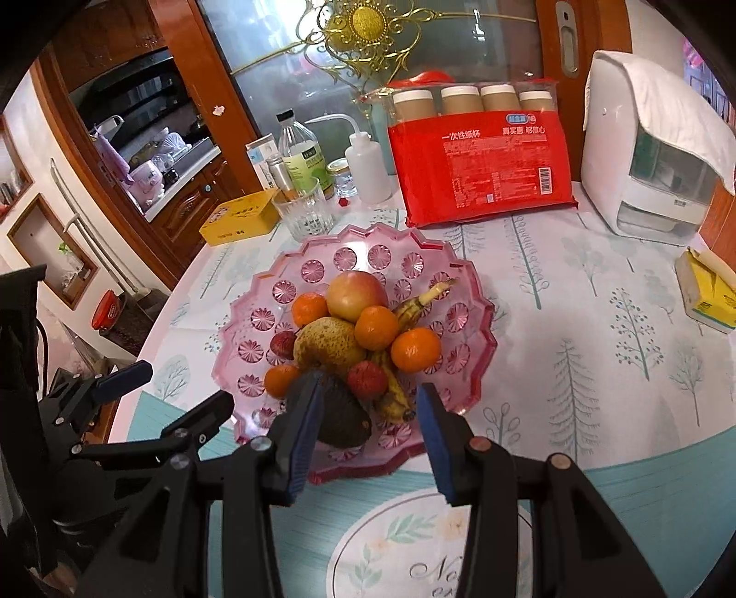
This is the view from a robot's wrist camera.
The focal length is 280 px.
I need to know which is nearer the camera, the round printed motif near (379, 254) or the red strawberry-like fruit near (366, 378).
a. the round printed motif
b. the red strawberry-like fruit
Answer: b.
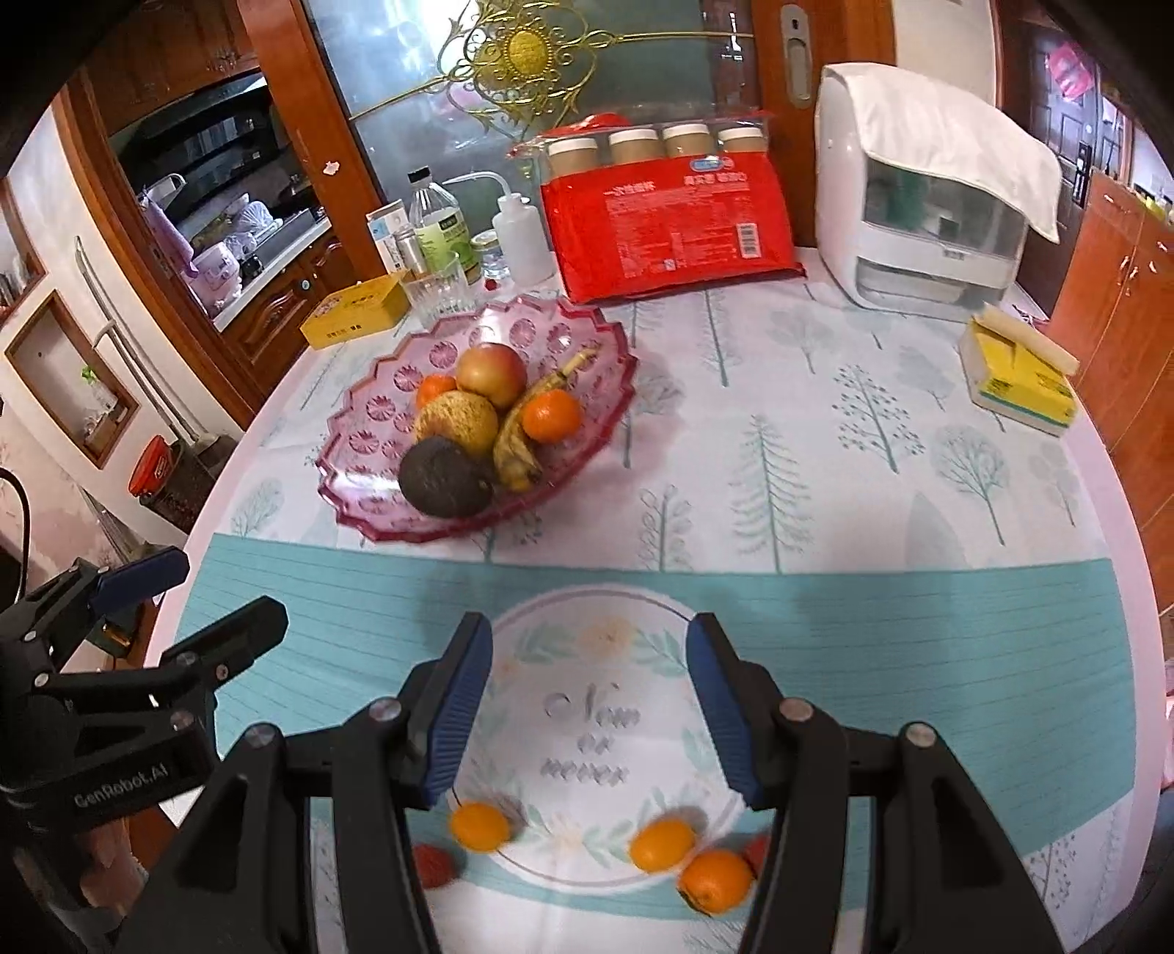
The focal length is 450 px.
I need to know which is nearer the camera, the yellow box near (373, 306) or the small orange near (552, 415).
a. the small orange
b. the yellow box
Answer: a.
